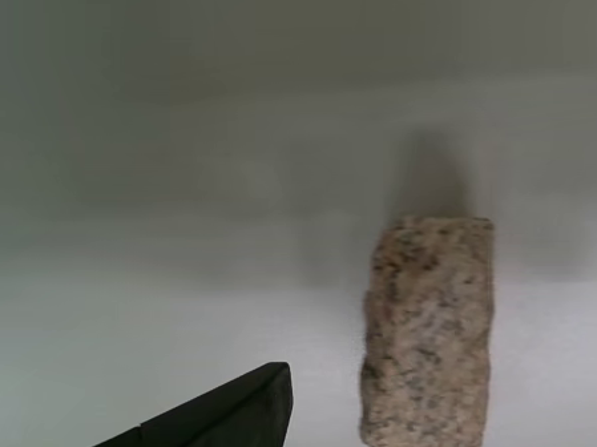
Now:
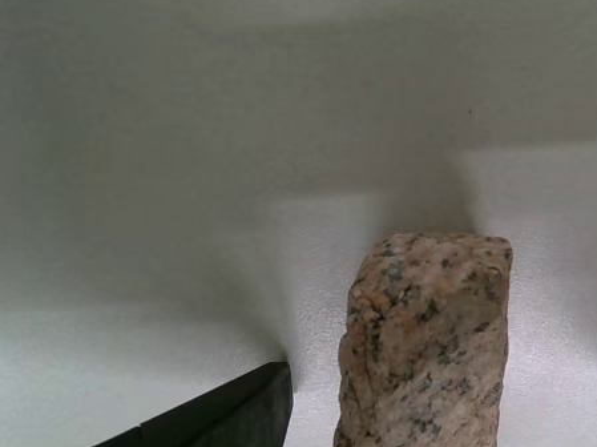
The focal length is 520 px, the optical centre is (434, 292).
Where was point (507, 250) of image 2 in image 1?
[489, 225]
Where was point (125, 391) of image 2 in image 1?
[186, 356]
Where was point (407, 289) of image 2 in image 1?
[415, 250]
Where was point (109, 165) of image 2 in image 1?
[182, 171]
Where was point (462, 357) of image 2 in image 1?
[455, 302]
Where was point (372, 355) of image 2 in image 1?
[391, 298]
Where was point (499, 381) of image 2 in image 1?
[487, 327]
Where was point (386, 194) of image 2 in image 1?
[395, 189]
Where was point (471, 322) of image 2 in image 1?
[462, 275]
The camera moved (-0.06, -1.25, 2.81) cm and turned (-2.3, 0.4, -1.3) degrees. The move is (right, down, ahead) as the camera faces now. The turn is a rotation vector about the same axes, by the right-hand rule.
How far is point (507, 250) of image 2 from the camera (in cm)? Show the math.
In image 1: (489, 225)
Lens distortion: small
With the camera's turn undone = (489, 225) rotated by (2.3, -0.4, 1.3) degrees = (487, 205)
Shift in y = 205 - 250 = -45 px
Pixels from centre = 205 - 292 = -87 px
Depth = (focal length × move down - pixels from centre × move ahead) / shift = (520 × (-1.25) - (-87) × 2.81) / (-45) = (-650 - (-244.47)) / (-45) = -405.53 / (-45) = 9.0 cm
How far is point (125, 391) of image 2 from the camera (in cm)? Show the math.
In image 1: (186, 356)
Lens distortion: small
With the camera's turn undone = (186, 356) rotated by (2.3, -0.4, 1.3) degrees = (181, 329)
Shift in y = 329 - 391 = -62 px
Pixels from centre = 329 - 292 = 37 px
Depth = (focal length × move down - pixels from centre × move ahead) / shift = (520 × (-1.25) - 37 × 2.81) / (-62) = (-650 - 103.97) / (-62) = -753.97 / (-62) = 12.2 cm
